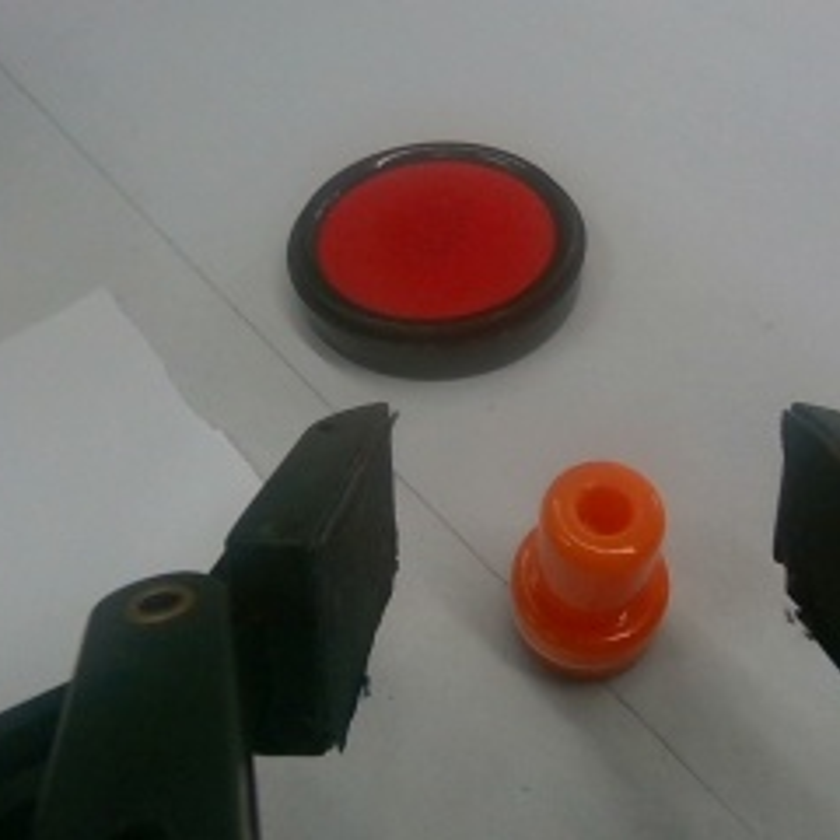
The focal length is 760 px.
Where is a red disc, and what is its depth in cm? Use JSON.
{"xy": [435, 239], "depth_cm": 17.7}
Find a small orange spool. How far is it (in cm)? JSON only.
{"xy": [589, 579], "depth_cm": 10.8}
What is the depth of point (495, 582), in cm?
14.0
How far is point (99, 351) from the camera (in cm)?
17.3
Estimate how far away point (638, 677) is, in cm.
13.0
